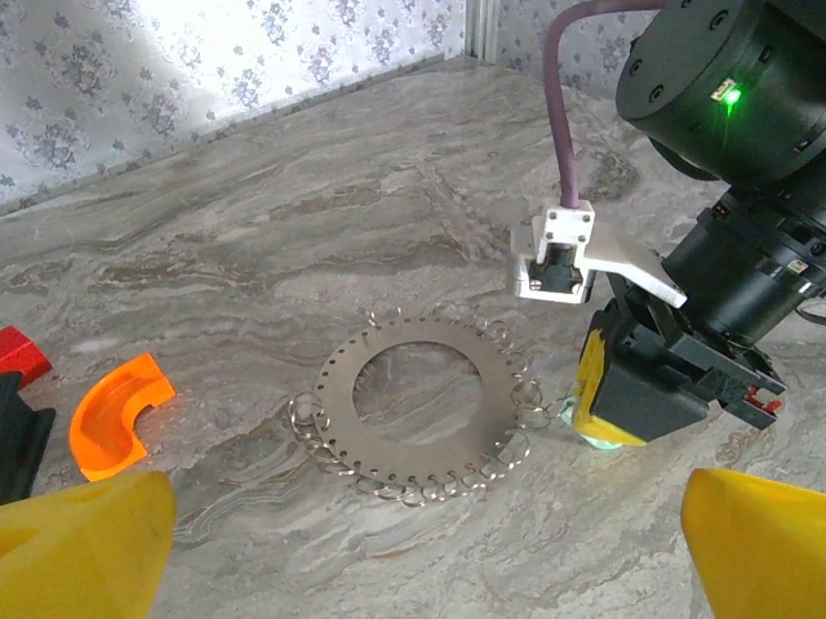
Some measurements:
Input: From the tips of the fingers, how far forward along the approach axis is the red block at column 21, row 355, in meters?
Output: Approx. 0.220 meters.
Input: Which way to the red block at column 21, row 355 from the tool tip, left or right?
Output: Left.
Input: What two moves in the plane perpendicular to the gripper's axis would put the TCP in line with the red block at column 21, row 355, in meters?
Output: Left 0.273 meters and down 0.102 meters.
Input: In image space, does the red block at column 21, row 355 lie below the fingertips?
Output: No.
